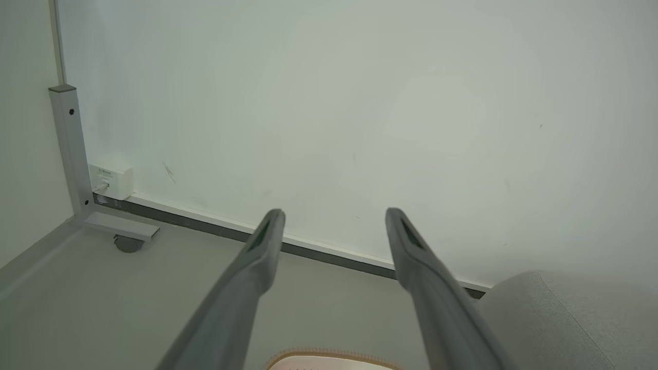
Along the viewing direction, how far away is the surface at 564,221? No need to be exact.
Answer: 0.73 m.
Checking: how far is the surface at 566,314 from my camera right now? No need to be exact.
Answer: 0.45 m.
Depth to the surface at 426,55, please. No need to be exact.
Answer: 0.54 m.
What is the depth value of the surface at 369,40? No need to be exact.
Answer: 0.53 m.
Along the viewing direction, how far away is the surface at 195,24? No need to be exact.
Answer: 0.52 m.
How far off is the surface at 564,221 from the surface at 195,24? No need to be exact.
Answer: 1.11 m.
